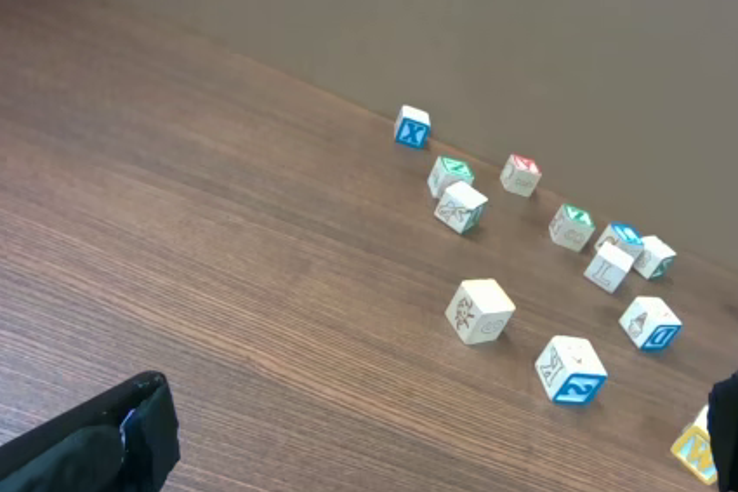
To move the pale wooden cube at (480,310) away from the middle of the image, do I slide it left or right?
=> Right
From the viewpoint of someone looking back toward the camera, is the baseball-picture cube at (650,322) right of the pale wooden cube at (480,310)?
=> No
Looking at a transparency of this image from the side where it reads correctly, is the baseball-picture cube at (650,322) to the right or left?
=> Right
